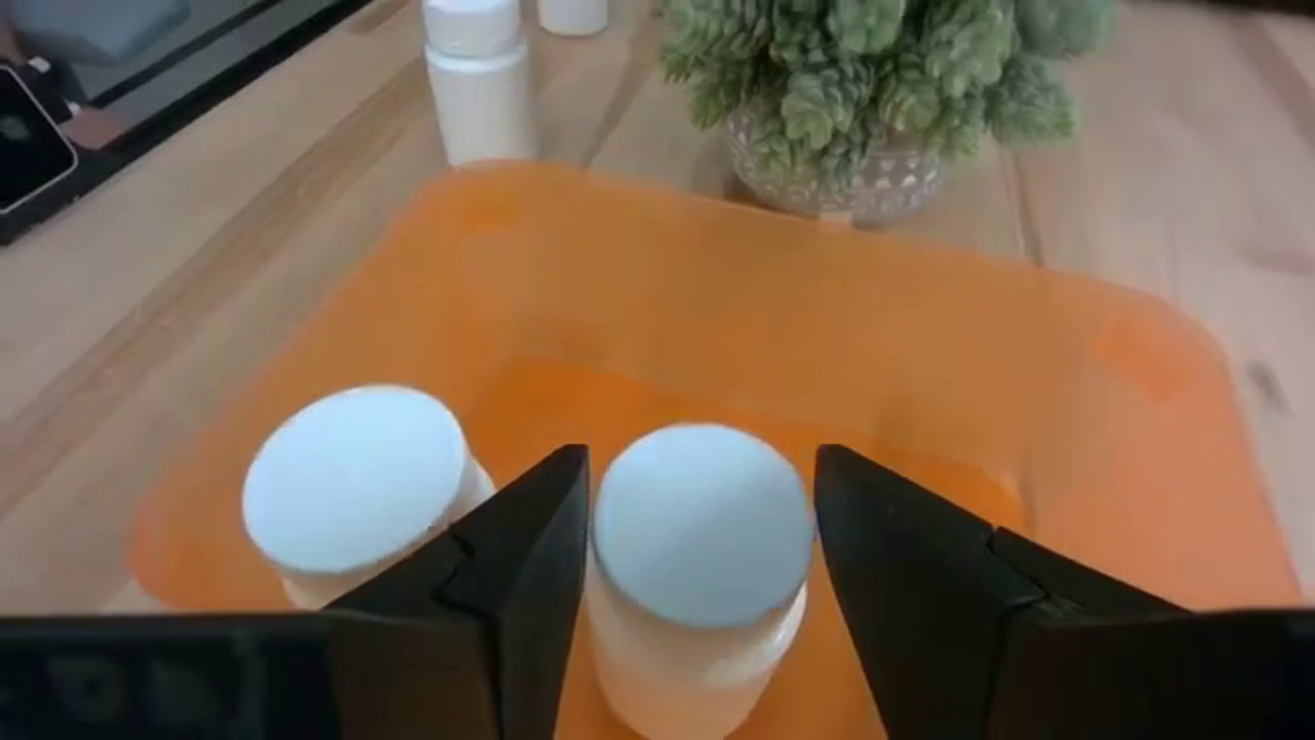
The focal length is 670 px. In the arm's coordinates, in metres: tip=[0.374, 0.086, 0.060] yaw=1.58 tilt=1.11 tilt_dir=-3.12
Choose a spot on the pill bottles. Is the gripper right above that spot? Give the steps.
Pill bottles: at (695, 539)
Going straight down, the gripper lands at: (717, 483)
Error right in the image: about -0.004 m
Error up in the image: about -0.014 m
Image right, in the arm's axes = (cos(yaw), sin(yaw)) = (cos(1.58), sin(1.58)) = (-0.009, 1.000)
Image up, in the arm's axes = (-sin(yaw), cos(yaw)) = (-1.000, -0.009)
Move = error right * image right + error up * image up = -0.004 * (-0.009, 1.000) + (-0.014) * (-1.000, -0.009) = (0.014, -0.004) m
Target = tip + move = (0.374, 0.086) + (0.014, -0.004) = (0.388, 0.082) m
Distance to move = sqrt(0.014^2 + (-0.004)^2) = 0.015 m
Lined up (within 0.02 m)? 0.015 < 0.02, so yes
